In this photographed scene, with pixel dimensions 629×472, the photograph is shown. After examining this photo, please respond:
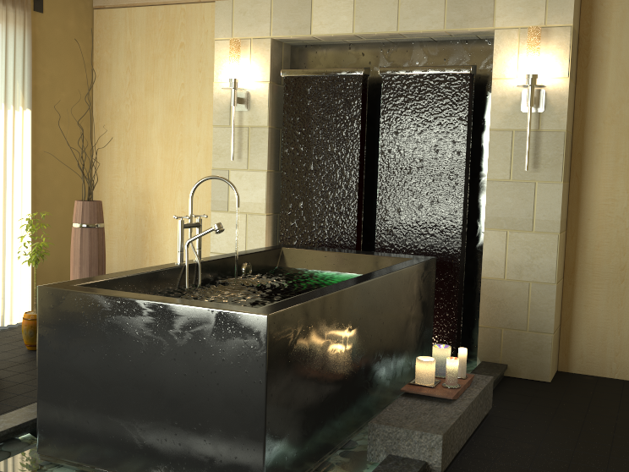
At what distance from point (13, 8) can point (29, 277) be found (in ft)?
6.49

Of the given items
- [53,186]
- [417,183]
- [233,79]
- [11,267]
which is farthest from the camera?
[53,186]

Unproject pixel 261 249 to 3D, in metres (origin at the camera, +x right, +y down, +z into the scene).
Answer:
(-0.32, 0.09, 4.64)

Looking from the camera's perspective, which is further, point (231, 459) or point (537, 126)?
point (537, 126)

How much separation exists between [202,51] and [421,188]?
2166 mm

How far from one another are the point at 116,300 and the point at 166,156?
10.8ft

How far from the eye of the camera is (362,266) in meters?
4.55

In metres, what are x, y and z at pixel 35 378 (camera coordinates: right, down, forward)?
(-1.60, 0.82, 4.38)

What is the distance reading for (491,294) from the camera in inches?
185

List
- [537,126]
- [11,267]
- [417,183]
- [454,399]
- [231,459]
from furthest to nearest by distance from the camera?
[11,267]
[417,183]
[537,126]
[454,399]
[231,459]

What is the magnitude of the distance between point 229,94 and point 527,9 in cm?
213

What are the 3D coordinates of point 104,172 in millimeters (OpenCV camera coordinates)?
(-1757, -528, 6338)

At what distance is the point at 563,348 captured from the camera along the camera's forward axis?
4.84m

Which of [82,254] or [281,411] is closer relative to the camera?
[281,411]

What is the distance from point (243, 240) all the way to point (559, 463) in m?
2.83

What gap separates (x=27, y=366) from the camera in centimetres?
462

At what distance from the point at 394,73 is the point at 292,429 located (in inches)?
108

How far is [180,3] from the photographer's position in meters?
5.93

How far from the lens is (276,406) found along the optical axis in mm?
2743

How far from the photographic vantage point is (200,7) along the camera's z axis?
5826mm

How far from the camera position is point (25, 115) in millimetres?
5653

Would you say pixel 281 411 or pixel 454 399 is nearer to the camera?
pixel 281 411

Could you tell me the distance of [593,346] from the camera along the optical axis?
4759 millimetres
